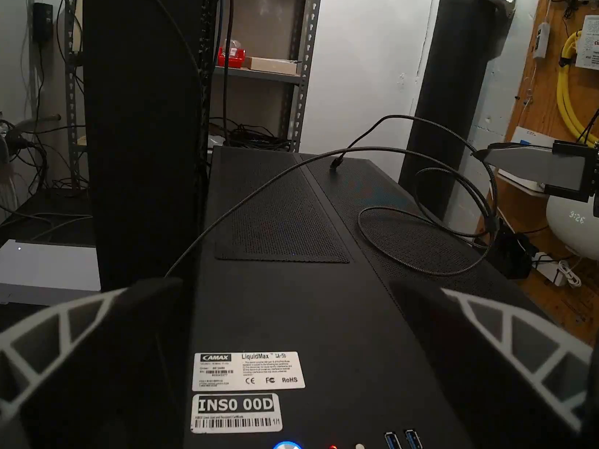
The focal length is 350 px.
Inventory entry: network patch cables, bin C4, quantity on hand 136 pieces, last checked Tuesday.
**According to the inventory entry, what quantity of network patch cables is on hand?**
136 pieces

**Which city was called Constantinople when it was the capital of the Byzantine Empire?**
Istanbul

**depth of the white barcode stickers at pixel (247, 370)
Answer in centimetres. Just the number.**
22.2

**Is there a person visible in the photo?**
No

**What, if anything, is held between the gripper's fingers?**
The gripper's fingers are not holding anything.

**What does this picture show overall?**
A black computer case with white labels and a loose black cable over it, in a cluttered room with metal shelving and a wooden panel.

